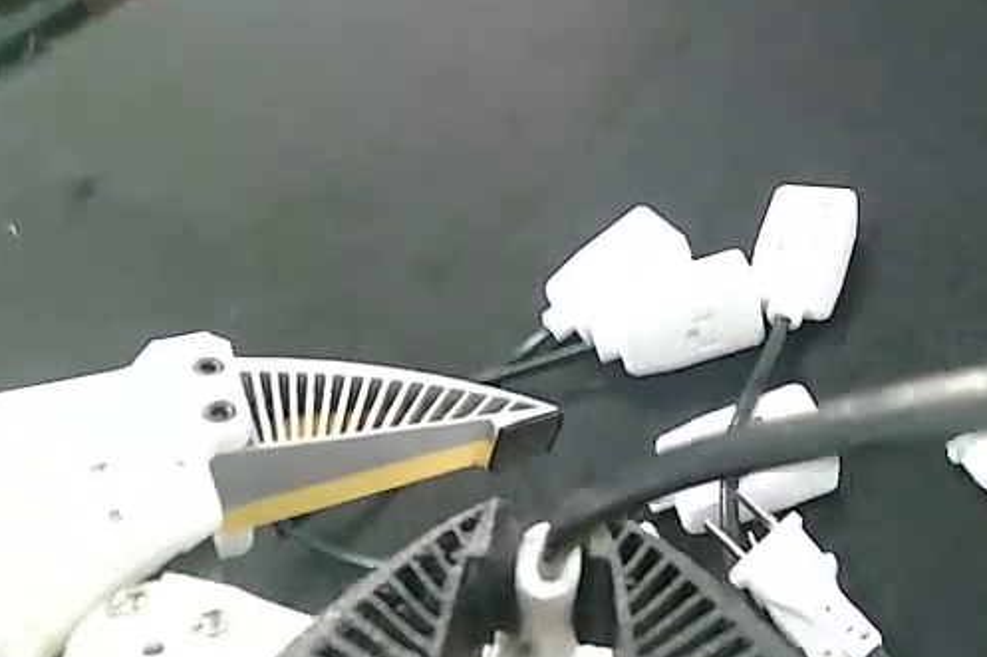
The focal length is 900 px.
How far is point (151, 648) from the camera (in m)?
0.139
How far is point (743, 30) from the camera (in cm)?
37.8
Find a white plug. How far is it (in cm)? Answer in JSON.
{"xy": [805, 243], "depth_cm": 28.8}
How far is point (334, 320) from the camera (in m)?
0.342
